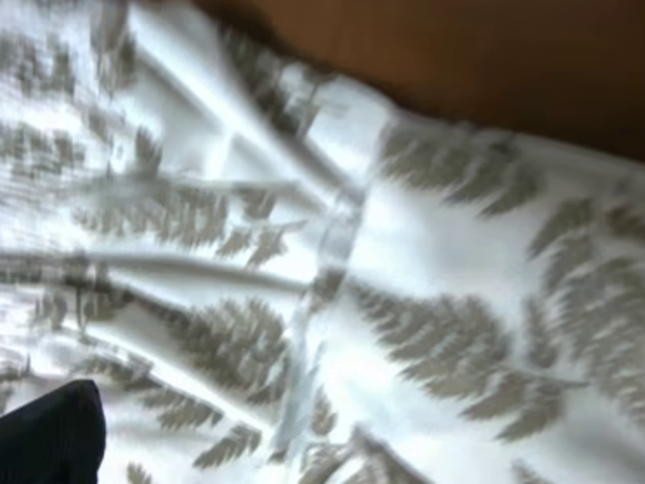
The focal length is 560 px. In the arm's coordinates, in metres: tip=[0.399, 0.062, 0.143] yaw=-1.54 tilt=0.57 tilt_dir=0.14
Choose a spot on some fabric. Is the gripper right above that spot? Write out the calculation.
Fabric: at (385, 304)
Going straight down, the gripper lands at: (401, 357)
Gap right in the picture ≈ -0.006 m
Gap up in the picture ≈ 0.020 m
Picture right, in the arm's axes = (cos(yaw), sin(yaw)) = (cos(-1.54), sin(-1.54)) = (0.031, -1.000)
Picture up, in the arm's axes = (-sin(yaw), cos(yaw)) = (1.000, 0.031)
Move = gap right · picture right + gap up · picture up = -0.006 · (0.031, -1.000) + 0.020 · (1.000, 0.031) = (0.020, 0.007) m
New position = tip + move = (0.399, 0.062) + (0.020, 0.007) = (0.419, 0.069) m
Distance to move = √(0.020² + 0.007²) = 0.021 m
Lined up (within 0.02 m)? 0.021 ≥ 0.02, so no
